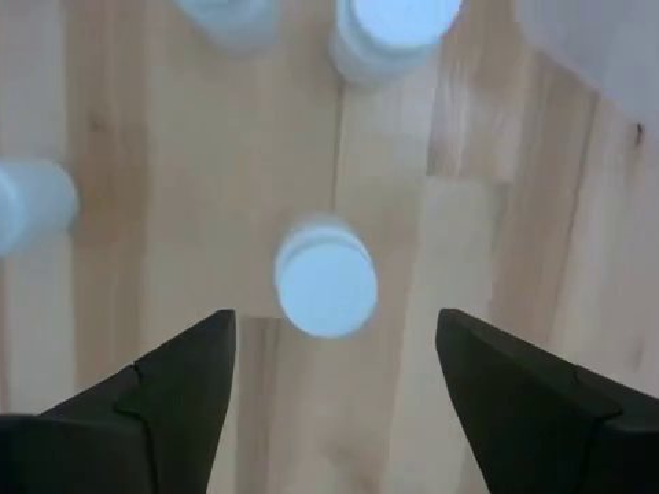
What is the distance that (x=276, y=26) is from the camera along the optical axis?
8.09 inches

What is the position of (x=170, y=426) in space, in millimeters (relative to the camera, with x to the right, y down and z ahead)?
(-24, 27, 64)

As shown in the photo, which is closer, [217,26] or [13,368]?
[217,26]

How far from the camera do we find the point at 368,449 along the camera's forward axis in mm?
258

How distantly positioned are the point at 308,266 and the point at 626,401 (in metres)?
0.107

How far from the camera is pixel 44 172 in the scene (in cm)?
19.7

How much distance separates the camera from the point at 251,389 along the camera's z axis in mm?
244

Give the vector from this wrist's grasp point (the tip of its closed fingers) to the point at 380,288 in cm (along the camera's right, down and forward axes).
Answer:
(2.4, 0.3, 12.7)

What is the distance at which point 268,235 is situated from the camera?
22.6cm

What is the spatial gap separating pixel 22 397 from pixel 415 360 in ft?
0.727

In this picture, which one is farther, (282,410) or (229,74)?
(282,410)

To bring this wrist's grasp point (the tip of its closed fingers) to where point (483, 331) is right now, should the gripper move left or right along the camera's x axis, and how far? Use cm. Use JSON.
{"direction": "right", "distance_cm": 2.9}

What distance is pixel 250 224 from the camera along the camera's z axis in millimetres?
224

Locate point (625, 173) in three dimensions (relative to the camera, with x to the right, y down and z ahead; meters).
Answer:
(0.146, -0.037, 0.232)

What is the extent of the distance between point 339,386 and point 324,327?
0.098m

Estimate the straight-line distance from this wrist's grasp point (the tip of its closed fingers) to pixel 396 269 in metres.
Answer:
0.130

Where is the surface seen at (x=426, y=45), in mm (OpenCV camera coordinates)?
(31, -66, 148)

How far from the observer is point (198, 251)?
226 mm

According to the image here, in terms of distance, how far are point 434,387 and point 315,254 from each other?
0.135m

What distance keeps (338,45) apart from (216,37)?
5.6 cm

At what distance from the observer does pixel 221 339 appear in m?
0.088

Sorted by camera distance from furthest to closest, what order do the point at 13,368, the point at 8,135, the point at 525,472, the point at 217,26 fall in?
the point at 13,368, the point at 8,135, the point at 217,26, the point at 525,472

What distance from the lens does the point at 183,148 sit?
214 millimetres

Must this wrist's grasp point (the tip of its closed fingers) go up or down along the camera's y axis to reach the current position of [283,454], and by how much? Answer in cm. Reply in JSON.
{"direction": "down", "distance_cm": 10.1}

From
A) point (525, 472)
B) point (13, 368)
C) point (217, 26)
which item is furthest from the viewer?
point (13, 368)

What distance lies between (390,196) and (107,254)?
148 mm

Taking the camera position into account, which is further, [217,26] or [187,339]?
[217,26]
